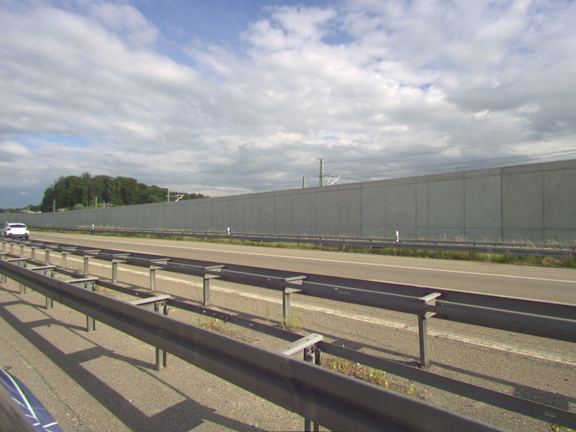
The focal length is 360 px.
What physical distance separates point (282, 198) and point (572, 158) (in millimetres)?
22352

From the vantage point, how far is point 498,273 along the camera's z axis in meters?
11.7

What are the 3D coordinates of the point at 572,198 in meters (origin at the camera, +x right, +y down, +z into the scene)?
(15.51, -0.94, 18.80)

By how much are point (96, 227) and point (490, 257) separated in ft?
197

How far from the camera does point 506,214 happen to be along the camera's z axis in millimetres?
21013

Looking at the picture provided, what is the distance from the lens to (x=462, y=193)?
899 inches

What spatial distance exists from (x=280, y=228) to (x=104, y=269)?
905 inches

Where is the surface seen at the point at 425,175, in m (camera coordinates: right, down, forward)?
(9.63, -2.74, 24.68)

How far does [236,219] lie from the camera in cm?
3874

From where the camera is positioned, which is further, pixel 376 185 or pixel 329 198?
pixel 329 198

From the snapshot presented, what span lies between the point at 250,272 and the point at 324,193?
1997 cm

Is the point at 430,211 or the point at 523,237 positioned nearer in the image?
the point at 523,237

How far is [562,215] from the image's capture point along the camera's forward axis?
62.7 feet

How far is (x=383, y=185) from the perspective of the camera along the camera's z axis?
26.8 meters

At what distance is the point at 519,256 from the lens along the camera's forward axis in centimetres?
1591

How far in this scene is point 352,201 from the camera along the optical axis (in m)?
28.7

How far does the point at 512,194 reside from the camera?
68.3 ft

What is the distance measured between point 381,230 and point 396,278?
17090mm

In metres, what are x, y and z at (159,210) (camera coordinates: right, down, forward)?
(-17.22, -0.68, 49.14)

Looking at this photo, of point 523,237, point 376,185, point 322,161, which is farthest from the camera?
point 322,161

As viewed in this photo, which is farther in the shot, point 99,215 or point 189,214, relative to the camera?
point 99,215

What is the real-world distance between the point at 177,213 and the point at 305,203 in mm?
20982

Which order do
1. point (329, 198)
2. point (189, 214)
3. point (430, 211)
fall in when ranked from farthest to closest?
point (189, 214), point (329, 198), point (430, 211)
